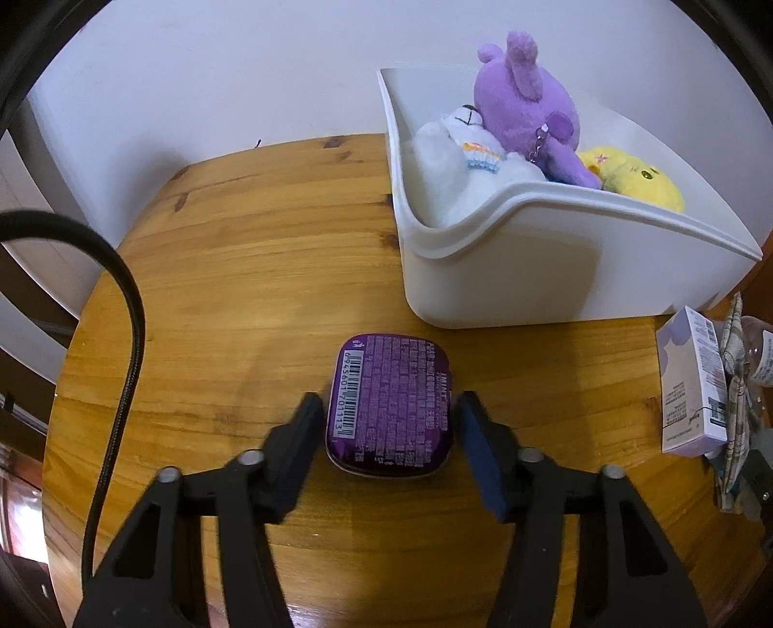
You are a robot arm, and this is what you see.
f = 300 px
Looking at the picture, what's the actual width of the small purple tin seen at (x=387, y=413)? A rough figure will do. 4 cm
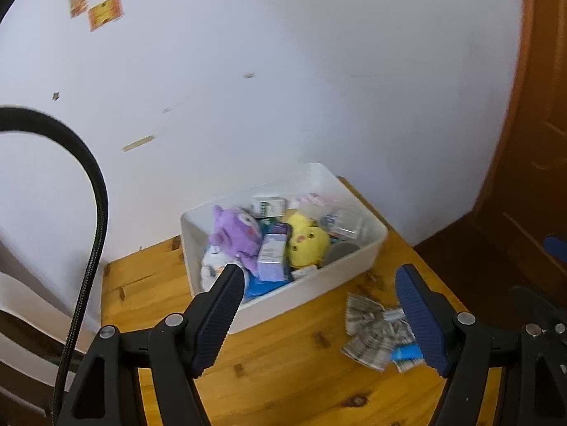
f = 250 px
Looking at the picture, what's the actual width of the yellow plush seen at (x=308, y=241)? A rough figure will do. 7 cm
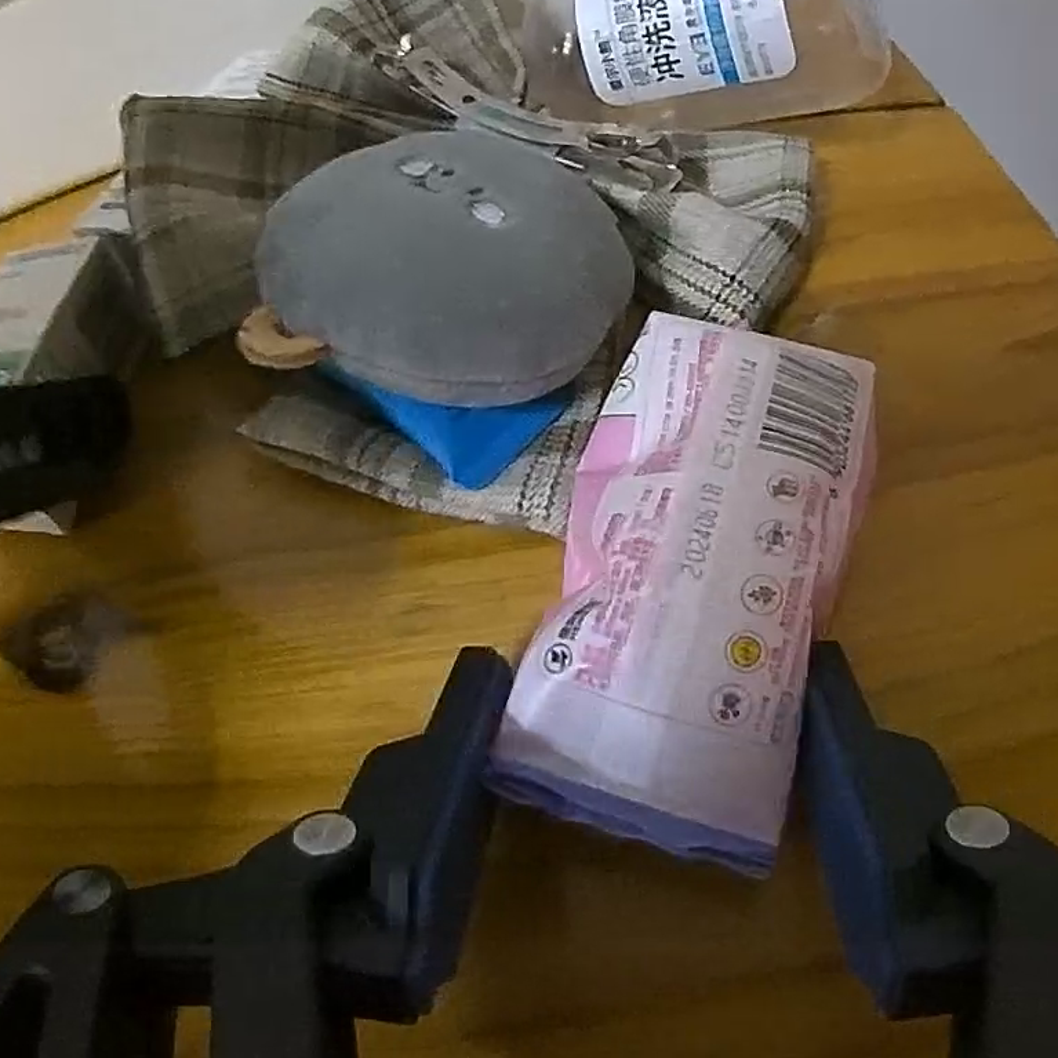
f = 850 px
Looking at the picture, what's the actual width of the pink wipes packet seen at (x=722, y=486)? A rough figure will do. 4 cm
